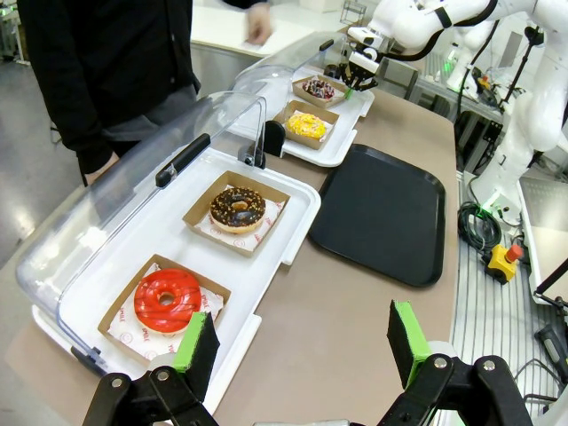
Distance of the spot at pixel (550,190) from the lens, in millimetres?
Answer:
949 mm.
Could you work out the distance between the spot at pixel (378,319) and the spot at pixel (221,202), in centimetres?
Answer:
31.9 cm.
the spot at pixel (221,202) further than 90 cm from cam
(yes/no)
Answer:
No.
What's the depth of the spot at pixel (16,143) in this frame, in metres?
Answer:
1.798 m.
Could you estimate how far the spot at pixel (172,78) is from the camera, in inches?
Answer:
25.8 in.
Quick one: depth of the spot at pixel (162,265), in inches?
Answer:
17.8 in.
